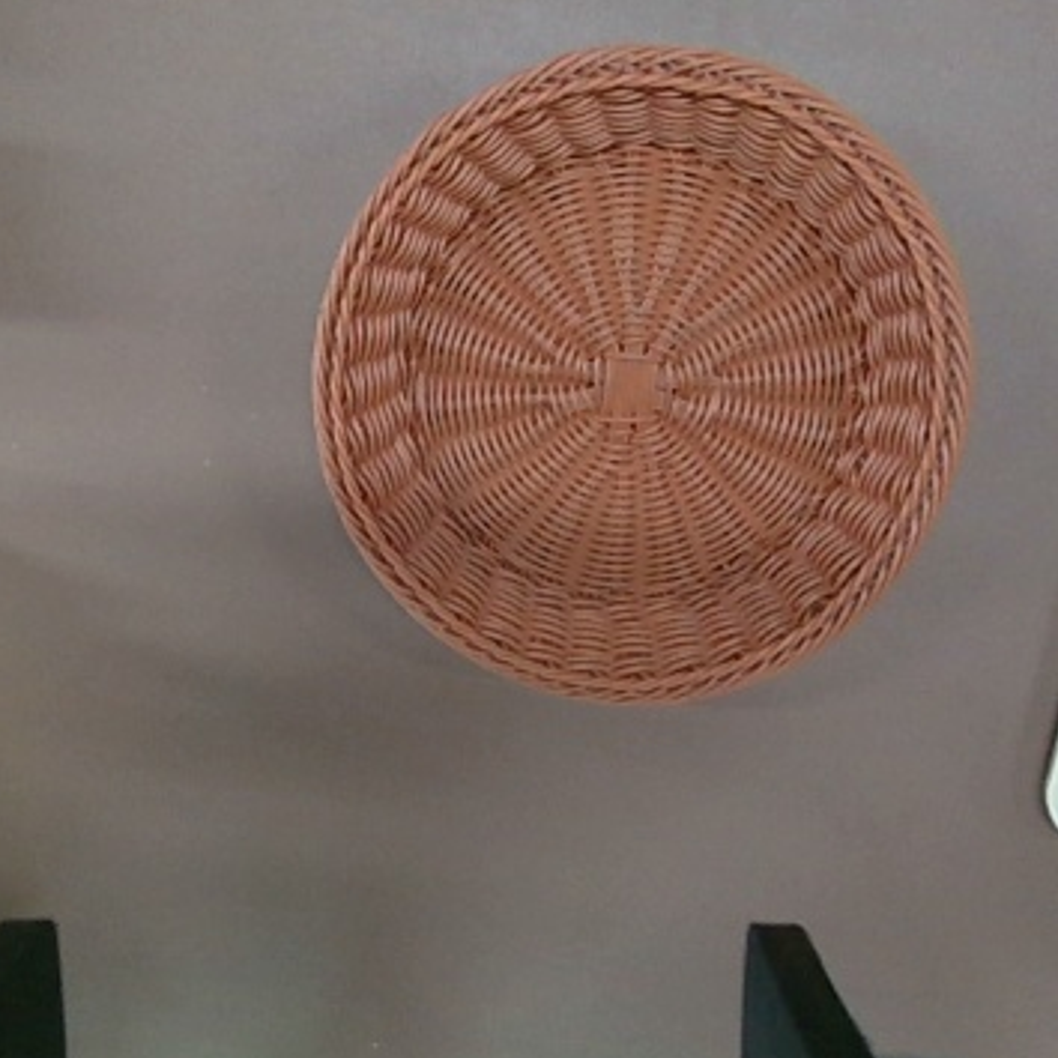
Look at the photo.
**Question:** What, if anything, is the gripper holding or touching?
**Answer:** The gripper does not appear to be holding or touching anything.

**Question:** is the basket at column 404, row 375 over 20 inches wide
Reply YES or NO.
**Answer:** NO

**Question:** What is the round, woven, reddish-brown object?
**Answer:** A wicker basket

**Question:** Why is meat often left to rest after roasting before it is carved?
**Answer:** Resting helps the meat hold on to its juices when it is cut.

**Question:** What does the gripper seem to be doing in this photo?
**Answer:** Hovering with its jaws open

